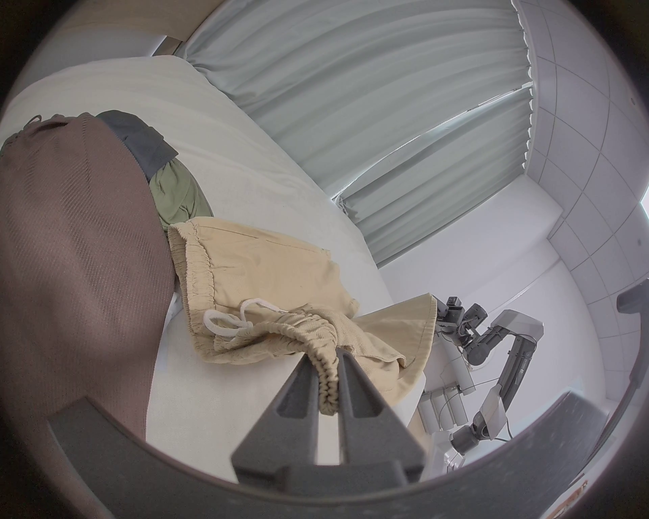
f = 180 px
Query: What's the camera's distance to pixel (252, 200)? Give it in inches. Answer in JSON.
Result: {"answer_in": 15.1}
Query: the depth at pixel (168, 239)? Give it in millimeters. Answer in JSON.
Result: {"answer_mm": 168}
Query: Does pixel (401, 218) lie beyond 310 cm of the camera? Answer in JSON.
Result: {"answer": false}
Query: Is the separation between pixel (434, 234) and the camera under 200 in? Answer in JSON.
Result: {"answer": true}
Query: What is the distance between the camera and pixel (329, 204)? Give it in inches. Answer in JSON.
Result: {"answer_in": 47.3}
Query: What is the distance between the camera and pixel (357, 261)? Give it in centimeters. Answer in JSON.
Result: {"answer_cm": 97.7}
